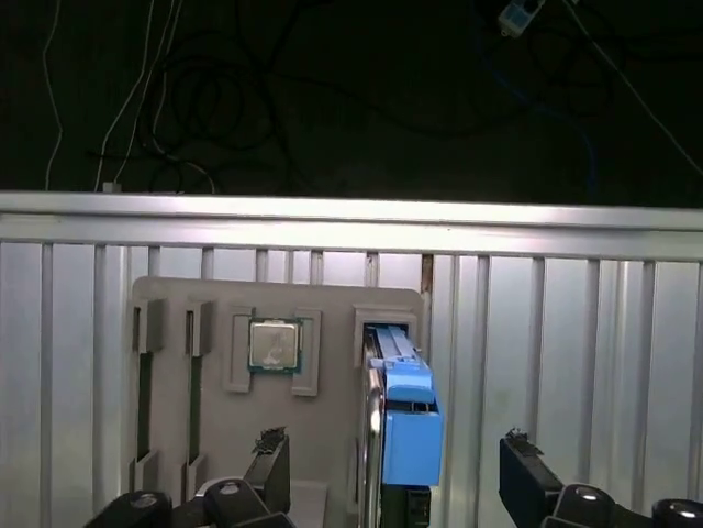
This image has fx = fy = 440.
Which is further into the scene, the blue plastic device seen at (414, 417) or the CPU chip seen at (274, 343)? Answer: CPU chip
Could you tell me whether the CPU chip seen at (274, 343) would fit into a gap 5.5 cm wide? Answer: Yes.
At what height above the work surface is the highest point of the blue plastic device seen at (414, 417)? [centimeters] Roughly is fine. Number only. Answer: 16
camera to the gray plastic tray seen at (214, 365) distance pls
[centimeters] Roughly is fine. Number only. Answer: 31
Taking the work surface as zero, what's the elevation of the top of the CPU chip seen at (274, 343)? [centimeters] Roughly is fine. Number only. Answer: 2
